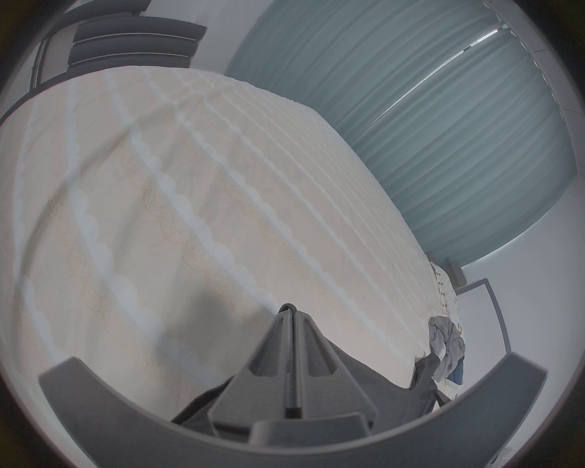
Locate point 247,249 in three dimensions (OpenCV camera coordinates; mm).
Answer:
(-41, 15, 146)

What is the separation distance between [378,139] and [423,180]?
1.731 feet

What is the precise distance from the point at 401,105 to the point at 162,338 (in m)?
1.668

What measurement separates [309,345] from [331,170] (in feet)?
1.336

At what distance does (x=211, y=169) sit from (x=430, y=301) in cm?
88.3

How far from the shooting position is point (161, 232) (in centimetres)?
10.2

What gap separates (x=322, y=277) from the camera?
0.623 ft

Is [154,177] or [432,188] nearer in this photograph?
[154,177]

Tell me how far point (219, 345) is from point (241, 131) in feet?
0.951

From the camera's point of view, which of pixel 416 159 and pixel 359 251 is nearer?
pixel 359 251

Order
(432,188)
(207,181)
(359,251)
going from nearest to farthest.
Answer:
1. (207,181)
2. (359,251)
3. (432,188)

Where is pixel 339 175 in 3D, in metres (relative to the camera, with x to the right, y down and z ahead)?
(0.136, -0.162, 0.415)

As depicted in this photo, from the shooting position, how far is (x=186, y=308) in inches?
3.63

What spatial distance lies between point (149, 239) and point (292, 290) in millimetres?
135

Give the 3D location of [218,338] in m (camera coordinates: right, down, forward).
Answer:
(-0.053, 0.076, 0.096)

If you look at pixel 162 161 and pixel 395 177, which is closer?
pixel 162 161

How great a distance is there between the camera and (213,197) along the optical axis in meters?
0.146

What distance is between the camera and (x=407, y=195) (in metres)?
1.190

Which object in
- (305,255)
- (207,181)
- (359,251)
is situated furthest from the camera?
(359,251)

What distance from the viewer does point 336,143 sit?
0.670 meters

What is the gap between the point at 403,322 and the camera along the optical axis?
28.1 cm

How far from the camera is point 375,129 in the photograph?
106.7cm

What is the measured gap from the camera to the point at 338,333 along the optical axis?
0.536 feet
